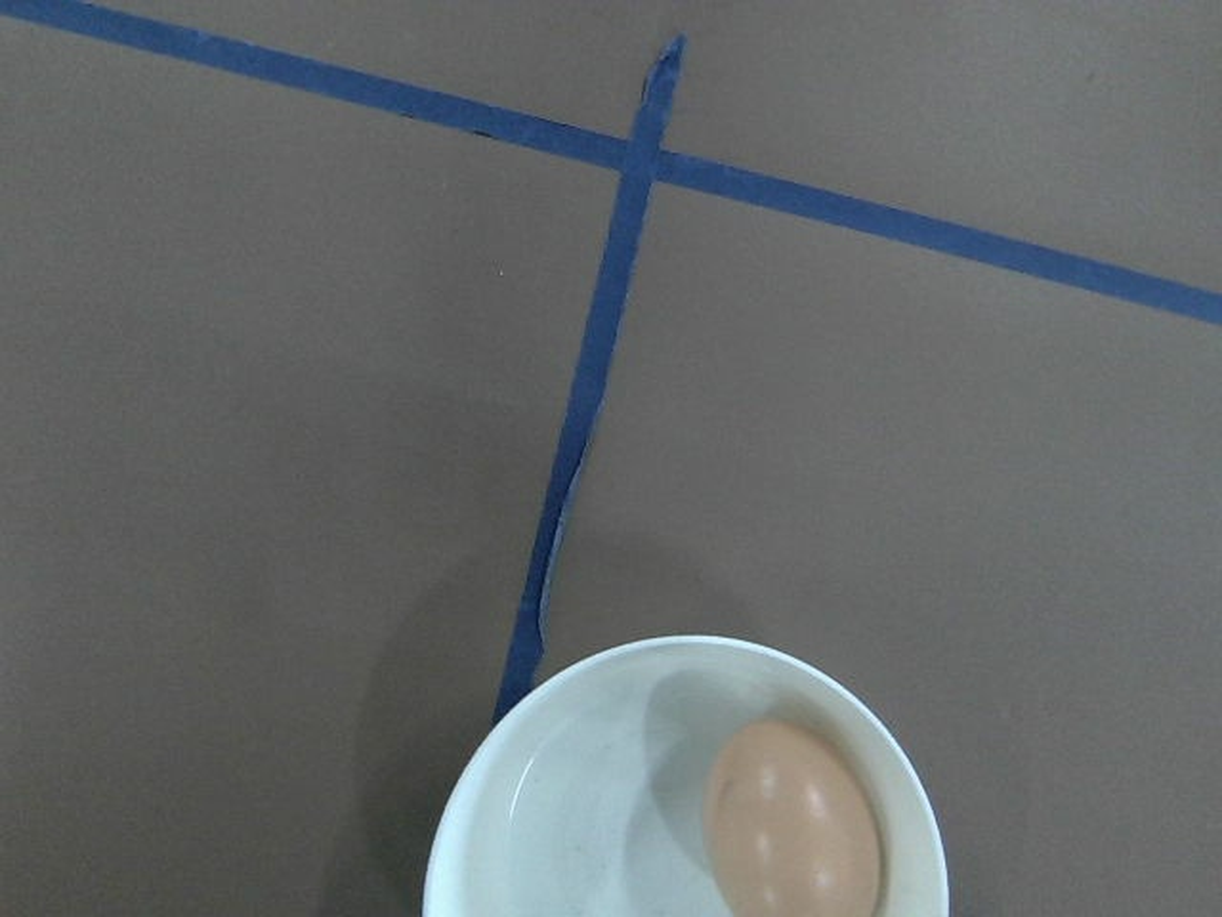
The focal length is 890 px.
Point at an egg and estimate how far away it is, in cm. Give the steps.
Position in the image: (791, 831)
Endpoints: (705, 818), (873, 818)
Span in pixels = 873 - 705 = 168 px
Actual span ≈ 4.1 cm
Distance from the camera = focal length · actual span / span in pixels = 890 · 4.1 / 168 = 21.7 cm
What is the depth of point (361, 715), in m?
0.245
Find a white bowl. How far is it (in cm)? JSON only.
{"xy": [569, 816], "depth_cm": 23.8}
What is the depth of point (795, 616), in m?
0.258
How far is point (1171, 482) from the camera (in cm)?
27.2
